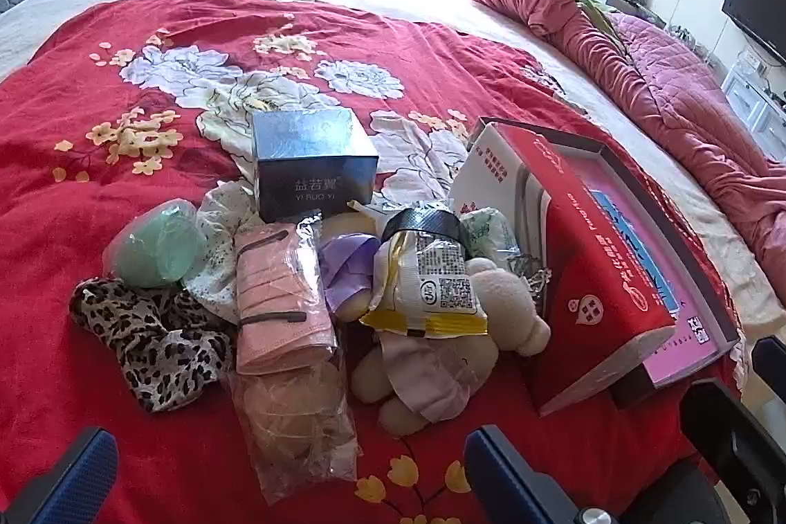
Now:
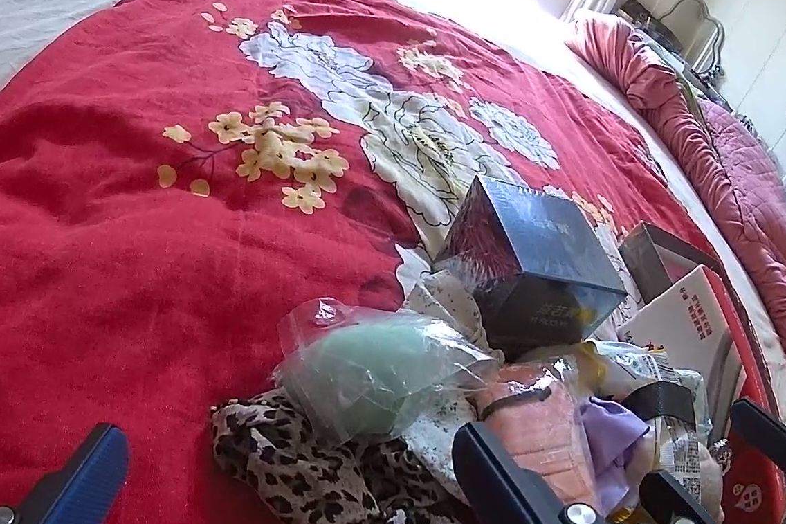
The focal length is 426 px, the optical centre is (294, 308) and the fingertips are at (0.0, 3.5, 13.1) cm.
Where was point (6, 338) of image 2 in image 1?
out of view
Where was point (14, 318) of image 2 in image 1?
out of view
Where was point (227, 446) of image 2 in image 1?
[74, 305]
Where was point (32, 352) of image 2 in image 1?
out of view
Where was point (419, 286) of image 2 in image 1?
[207, 195]
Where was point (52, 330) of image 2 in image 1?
out of view
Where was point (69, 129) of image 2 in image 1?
out of view
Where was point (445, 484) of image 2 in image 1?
[206, 306]
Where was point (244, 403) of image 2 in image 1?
[86, 280]
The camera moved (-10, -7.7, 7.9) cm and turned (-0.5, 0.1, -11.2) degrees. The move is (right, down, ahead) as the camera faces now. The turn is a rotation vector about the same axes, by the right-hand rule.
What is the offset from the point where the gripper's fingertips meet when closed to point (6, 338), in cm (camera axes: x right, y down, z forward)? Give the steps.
Same point in image 1: out of view, so can't triangulate
Depth by eye ≈ 13.9 cm
Right of the camera ≈ -11.3 cm
Down from the camera ≈ 1.2 cm
Offset = (right, down, depth) - fingertips = (-11.3, 1.2, 13.9) - (0.0, 3.5, 13.1) = (-11.3, -2.3, 0.8) cm
Between the fingers? no
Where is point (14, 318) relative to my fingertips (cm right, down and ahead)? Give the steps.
Same point in image 1: out of view, so can't triangulate
Depth by eye ≈ 14.4 cm
Right of the camera ≈ -11.2 cm
Down from the camera ≈ 0.4 cm
Offset = (right, down, depth) - fingertips = (-11.2, 0.4, 14.4) - (0.0, 3.5, 13.1) = (-11.2, -3.1, 1.3) cm
Between the fingers? no
